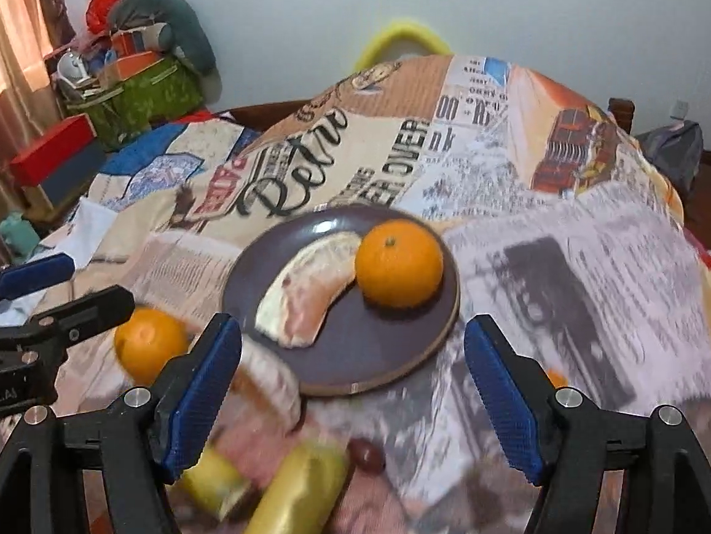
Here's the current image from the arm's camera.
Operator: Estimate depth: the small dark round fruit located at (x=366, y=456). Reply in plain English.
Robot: Seen from the camera, the small dark round fruit located at (x=366, y=456) lies at a depth of 0.192 m.
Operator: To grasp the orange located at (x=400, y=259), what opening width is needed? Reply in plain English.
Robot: The orange located at (x=400, y=259) measures 0.065 m across.
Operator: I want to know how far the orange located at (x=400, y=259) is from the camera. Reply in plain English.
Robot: The orange located at (x=400, y=259) appears at a camera distance of 0.265 m.
